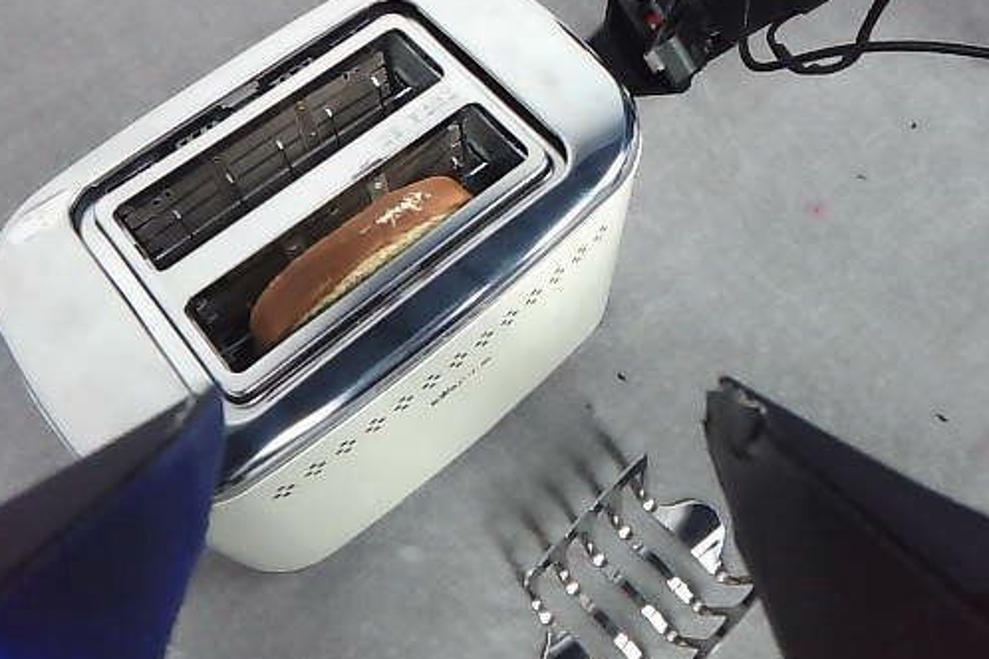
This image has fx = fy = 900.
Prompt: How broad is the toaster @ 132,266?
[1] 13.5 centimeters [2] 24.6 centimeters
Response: 2

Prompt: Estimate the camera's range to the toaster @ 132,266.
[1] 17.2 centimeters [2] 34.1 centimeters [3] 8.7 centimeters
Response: 2

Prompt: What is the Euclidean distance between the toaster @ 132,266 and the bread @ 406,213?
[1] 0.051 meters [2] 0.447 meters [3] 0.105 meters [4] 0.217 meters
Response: 3

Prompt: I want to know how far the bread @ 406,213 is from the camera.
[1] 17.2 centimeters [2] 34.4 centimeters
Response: 2

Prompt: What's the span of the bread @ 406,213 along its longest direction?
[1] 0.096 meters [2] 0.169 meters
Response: 1

